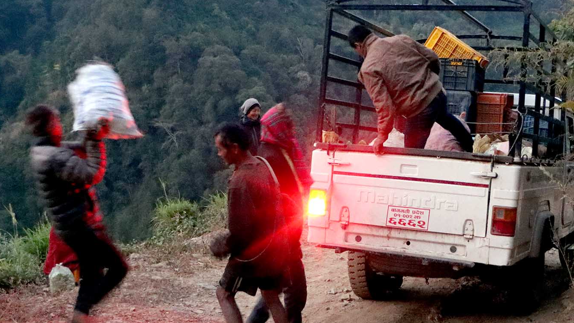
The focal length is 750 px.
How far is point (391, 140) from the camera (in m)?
6.88
